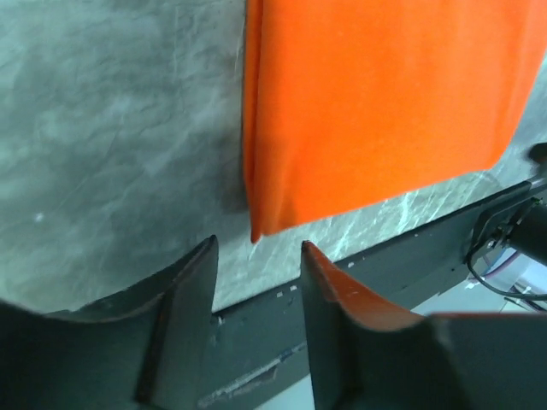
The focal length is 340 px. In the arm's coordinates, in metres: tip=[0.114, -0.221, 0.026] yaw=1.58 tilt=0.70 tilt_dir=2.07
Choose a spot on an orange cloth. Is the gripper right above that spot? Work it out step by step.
Orange cloth: at (379, 100)
Going straight down, the gripper lands at: (248, 236)
Gap right in the image ≈ 0.069 m
Gap up in the image ≈ 0.053 m
Image right, in the arm's axes = (cos(yaw), sin(yaw)) = (cos(1.58), sin(1.58)) = (-0.009, 1.000)
Image up, in the arm's axes = (-sin(yaw), cos(yaw)) = (-1.000, -0.009)
Move = gap right * image right + gap up * image up = 0.069 * (-0.009, 1.000) + 0.053 * (-1.000, -0.009) = (-0.054, 0.069) m
Target = tip + move = (0.114, -0.221) + (-0.054, 0.069) = (0.060, -0.152) m
Length of the move = sqrt((-0.054)^2 + 0.069^2) = 0.088 m
Lined up (within 0.02 m)? 0.088 >= 0.02, so no
